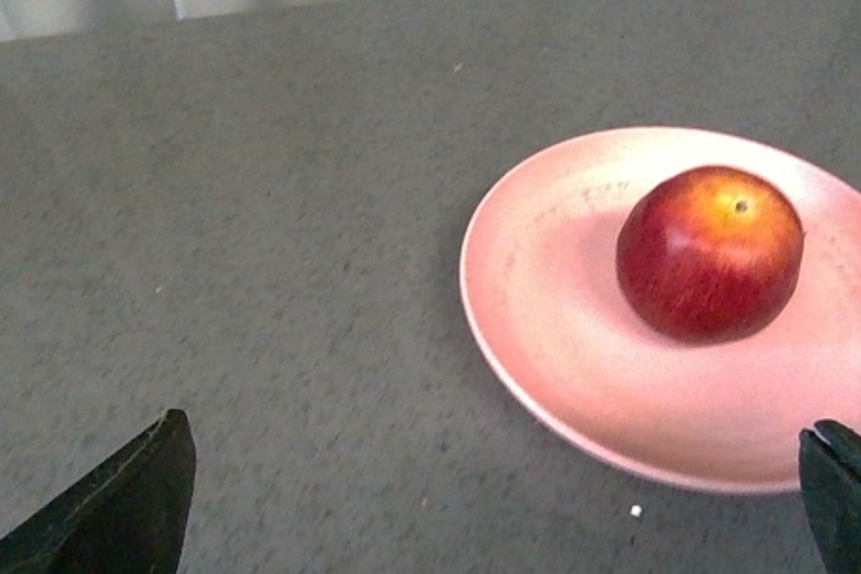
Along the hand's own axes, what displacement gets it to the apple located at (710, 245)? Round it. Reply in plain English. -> It's 11 centimetres right, 7 centimetres down and 20 centimetres forward in the gripper's frame.
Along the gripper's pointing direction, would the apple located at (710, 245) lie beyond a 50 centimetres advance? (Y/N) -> N
